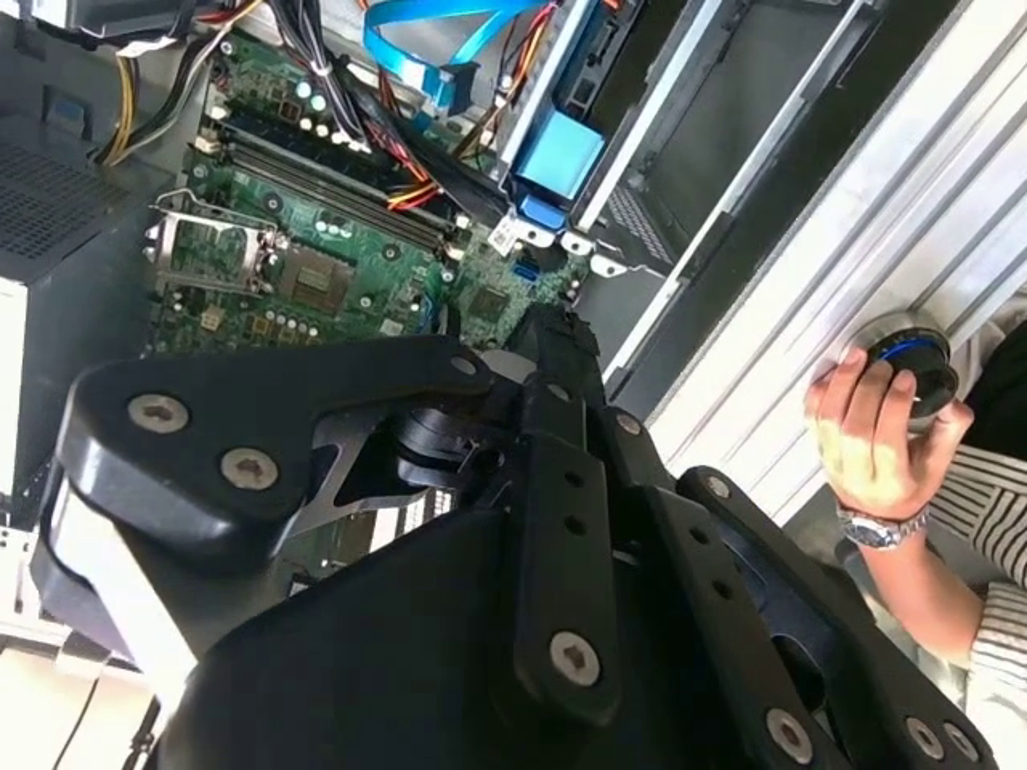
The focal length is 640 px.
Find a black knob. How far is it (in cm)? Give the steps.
Pixel: (918, 352)
Edges: (892, 334), (949, 399)
Size in the image = √((949 − 892)² + (399 − 334)²) = 86 px
Physical size ≈ 5.9 cm
Depth = focal length × physical size ÷ size in the image = 640 × 5.9 ÷ 86 = 43.9 cm
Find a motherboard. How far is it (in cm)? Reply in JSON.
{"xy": [280, 247], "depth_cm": 39.6}
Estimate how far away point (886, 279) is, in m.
0.443
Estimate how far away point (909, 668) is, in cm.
8.9
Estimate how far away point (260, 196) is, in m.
0.378
